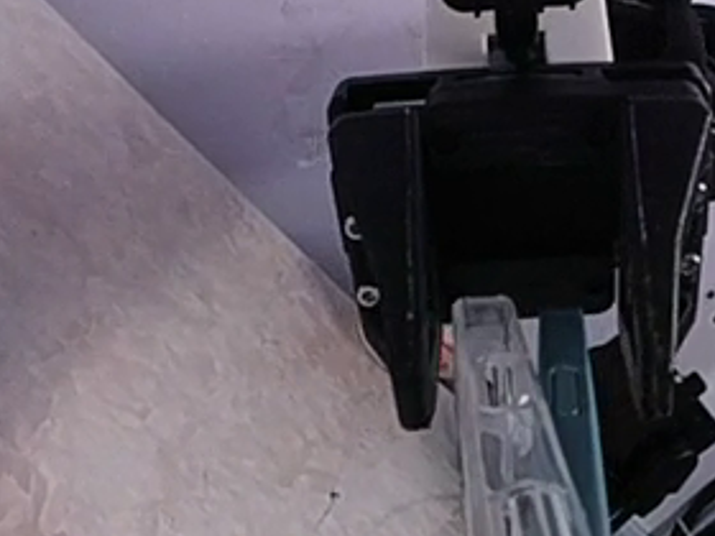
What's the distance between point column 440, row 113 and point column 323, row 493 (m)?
Approx. 0.246 m

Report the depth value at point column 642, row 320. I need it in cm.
Approx. 17.7 cm

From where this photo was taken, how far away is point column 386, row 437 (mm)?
Approx. 518 mm

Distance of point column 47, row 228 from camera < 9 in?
No

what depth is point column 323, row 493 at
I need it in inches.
Approx. 16.4 in

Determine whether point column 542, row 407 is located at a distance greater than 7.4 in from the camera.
No

